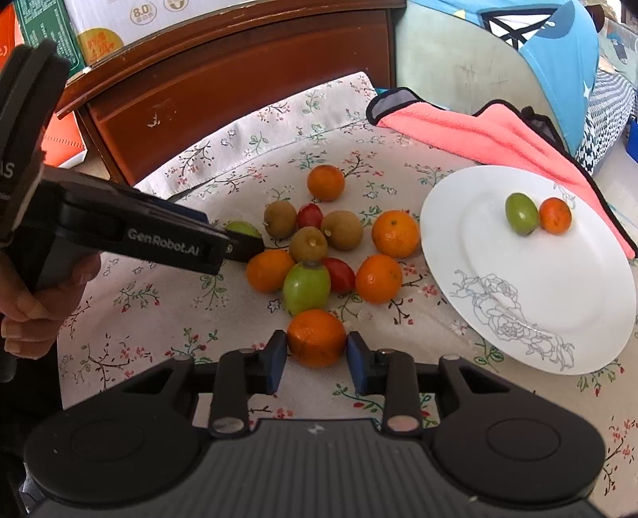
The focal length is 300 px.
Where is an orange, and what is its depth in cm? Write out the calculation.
Position in the image: (315, 333)
Edges: (316, 309), (316, 367)
Apparent size = 367 − 309 = 58 px
Real size ≈ 2.8 cm
Depth = focal length × real size / apparent size = 300 × 2.8 / 58 = 14.5 cm
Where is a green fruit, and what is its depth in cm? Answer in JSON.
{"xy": [521, 212], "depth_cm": 18.4}
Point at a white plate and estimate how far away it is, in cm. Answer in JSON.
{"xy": [554, 301], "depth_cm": 15.7}
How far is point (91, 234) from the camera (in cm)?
9.4
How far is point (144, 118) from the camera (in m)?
0.264
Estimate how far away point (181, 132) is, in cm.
30.1
